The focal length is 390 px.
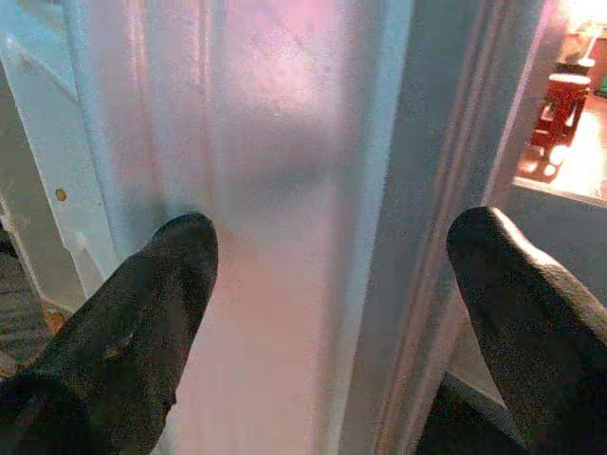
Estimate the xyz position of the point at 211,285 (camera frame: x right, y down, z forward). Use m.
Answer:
(-0.024, 0.016, 0.099)

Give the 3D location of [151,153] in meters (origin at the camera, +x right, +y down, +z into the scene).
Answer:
(-0.040, -0.019, 0.101)

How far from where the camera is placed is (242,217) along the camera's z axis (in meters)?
0.111

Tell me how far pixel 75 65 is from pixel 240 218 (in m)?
0.055

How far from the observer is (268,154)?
0.105m

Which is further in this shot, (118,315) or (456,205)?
(456,205)

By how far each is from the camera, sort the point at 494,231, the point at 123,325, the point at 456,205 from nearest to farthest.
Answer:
1. the point at 123,325
2. the point at 494,231
3. the point at 456,205

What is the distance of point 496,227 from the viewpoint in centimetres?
8.7

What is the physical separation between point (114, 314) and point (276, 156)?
0.060 meters

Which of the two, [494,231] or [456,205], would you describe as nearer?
[494,231]

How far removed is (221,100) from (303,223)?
4.3cm

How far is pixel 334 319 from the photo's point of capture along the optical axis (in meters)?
0.137

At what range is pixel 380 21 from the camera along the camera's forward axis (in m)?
0.095

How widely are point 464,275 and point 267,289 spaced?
6.1 cm

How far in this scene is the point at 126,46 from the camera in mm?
90

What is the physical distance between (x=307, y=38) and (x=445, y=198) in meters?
0.062

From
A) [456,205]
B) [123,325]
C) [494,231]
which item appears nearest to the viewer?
[123,325]

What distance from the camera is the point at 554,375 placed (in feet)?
0.200

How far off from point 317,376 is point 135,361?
0.102 metres

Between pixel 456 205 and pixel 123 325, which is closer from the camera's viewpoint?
pixel 123 325

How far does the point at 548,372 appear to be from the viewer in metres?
0.062

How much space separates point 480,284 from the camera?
84 mm

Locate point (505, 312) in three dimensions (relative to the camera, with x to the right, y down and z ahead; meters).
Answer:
(0.040, 0.017, 0.074)
